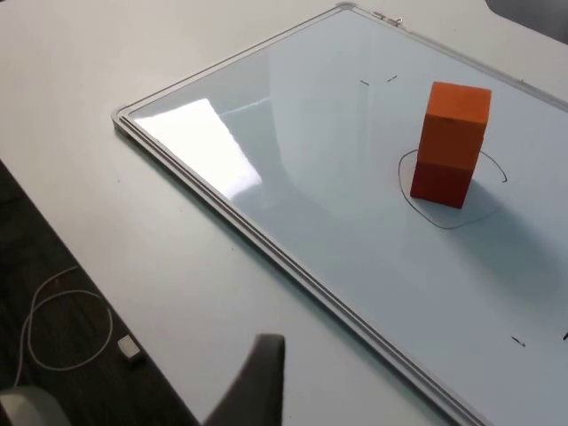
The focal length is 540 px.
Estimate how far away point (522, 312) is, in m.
0.44
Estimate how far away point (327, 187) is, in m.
0.54
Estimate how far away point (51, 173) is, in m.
0.56
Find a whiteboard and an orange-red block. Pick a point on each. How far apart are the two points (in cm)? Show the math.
Whiteboard: at (293, 135), depth ≈ 59.4 cm
Orange-red block: at (456, 117), depth ≈ 44.0 cm
Offset across the image ≈ 13.0 cm
Depth offset = 59.4 − 44.0 = 15.4 cm
Total distance = √(offset across the image² + depth offset²) = √(13.0² + 15.4²) = 20.2 cm
